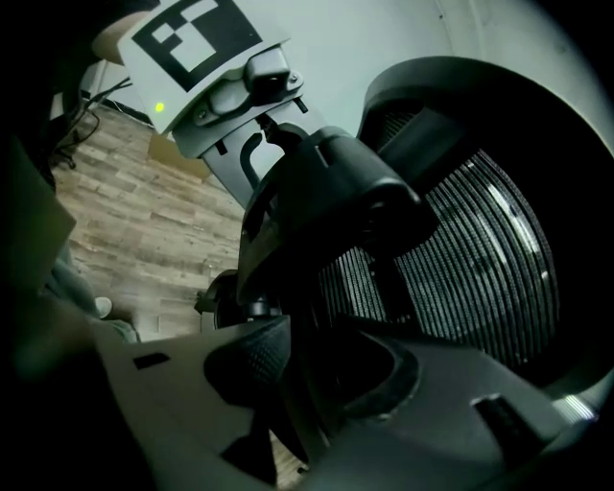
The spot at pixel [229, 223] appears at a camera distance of 127.7 cm.
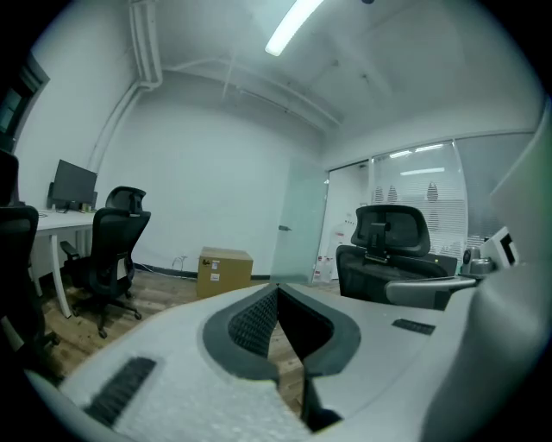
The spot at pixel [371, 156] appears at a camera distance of 170.0 cm.
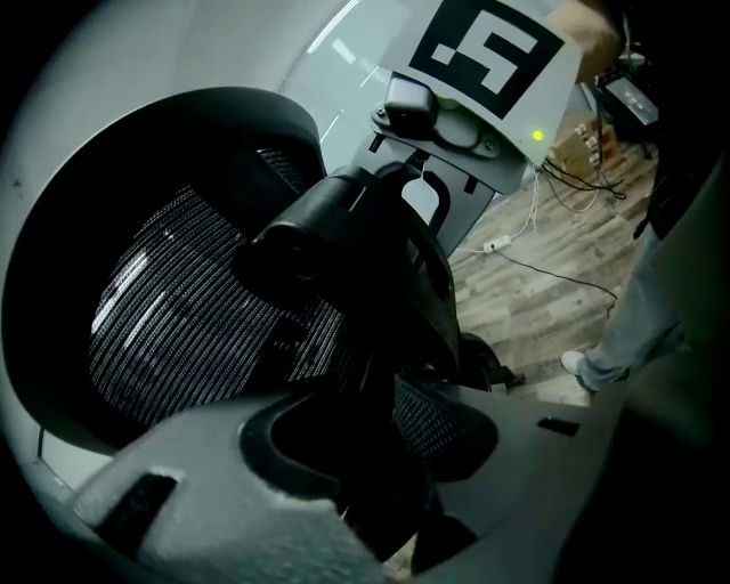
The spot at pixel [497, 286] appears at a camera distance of 106.2 cm.
